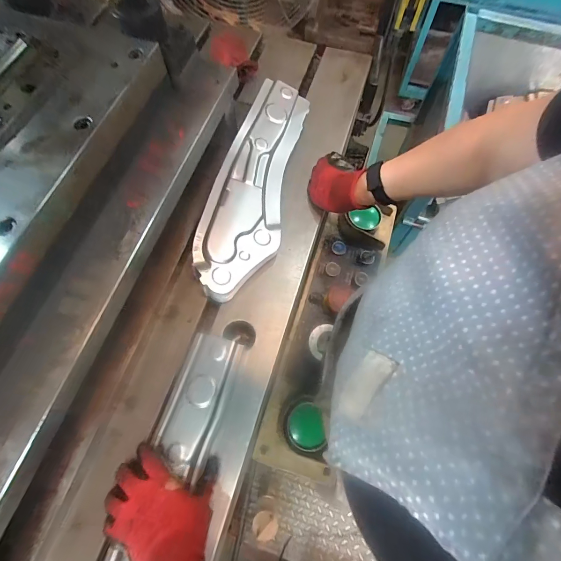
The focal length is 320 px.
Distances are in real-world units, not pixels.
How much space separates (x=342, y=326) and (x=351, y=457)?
189 millimetres

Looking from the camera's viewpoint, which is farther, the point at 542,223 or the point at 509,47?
the point at 509,47

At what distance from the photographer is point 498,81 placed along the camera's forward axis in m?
1.071

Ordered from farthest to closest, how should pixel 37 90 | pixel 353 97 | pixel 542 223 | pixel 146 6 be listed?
pixel 353 97
pixel 146 6
pixel 37 90
pixel 542 223

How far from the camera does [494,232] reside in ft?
0.641

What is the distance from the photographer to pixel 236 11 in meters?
2.267

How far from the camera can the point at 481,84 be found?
109.0 centimetres

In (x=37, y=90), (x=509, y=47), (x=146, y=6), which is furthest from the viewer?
(x=509, y=47)

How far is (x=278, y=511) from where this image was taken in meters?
1.076

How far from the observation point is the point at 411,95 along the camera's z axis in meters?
2.244

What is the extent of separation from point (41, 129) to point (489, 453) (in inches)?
20.14

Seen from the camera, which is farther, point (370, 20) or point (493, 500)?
point (370, 20)

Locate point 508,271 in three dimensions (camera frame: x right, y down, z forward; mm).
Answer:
(126, -5, 179)

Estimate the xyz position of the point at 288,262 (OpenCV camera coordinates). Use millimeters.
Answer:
(14, -31, 567)

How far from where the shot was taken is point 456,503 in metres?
0.147

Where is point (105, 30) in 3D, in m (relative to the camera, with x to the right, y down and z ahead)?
(-0.236, -0.338, 0.438)

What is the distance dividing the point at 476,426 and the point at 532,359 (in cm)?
4.0

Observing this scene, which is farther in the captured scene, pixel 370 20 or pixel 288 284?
pixel 370 20

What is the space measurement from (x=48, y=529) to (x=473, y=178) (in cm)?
66.2

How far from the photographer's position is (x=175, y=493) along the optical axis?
37.4cm

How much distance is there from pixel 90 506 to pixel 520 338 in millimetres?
540

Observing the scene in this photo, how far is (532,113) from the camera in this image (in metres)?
0.313

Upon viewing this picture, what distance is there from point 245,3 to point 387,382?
2.764 m
